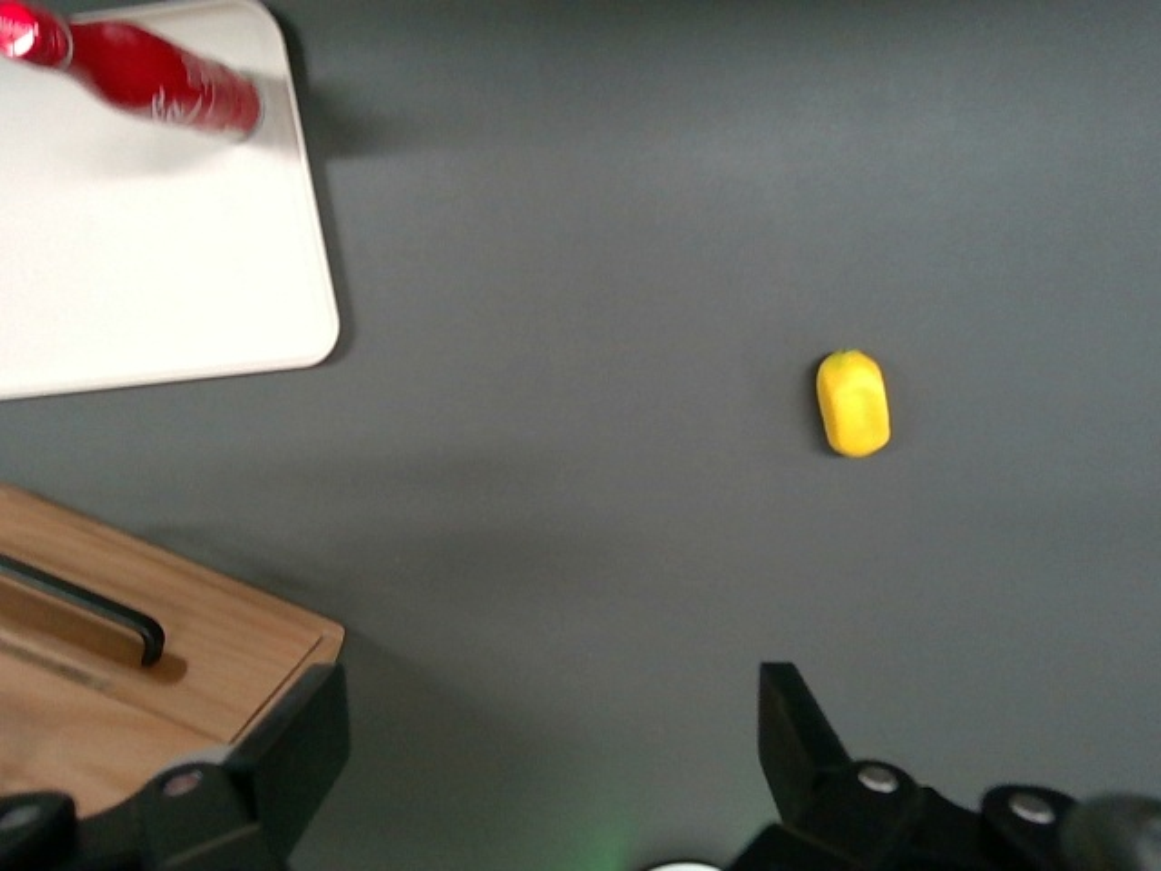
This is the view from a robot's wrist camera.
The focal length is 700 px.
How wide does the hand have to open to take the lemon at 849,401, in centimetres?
4.8 centimetres

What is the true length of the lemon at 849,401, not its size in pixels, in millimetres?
81 millimetres

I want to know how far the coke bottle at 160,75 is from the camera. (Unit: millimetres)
409 millimetres

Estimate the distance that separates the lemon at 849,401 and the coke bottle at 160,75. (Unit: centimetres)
49.0 centimetres

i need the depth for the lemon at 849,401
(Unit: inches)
19.9 inches

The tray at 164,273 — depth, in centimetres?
55.4 centimetres

